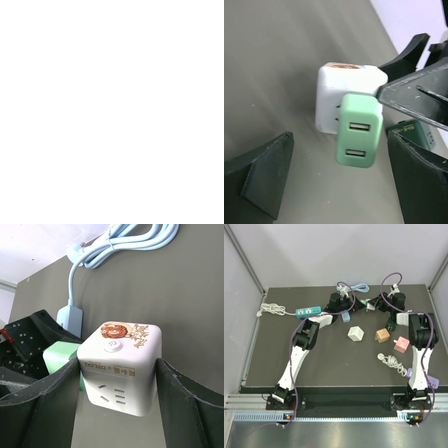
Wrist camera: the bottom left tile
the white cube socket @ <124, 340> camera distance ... 0.14 meters
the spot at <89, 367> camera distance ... 0.13 meters
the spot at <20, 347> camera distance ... 0.22 meters
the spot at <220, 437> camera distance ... 0.05 meters
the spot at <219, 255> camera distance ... 0.16 meters
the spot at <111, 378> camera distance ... 0.13 meters
